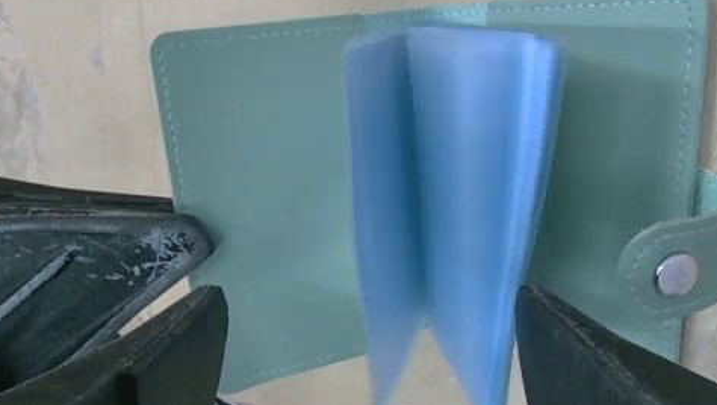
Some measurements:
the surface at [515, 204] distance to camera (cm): 13.9
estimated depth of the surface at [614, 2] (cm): 15.8
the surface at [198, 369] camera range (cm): 12.6
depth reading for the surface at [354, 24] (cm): 17.7
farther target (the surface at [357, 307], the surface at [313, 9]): surface at [313, 9]
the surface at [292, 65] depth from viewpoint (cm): 17.1
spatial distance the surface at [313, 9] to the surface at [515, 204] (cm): 12.6
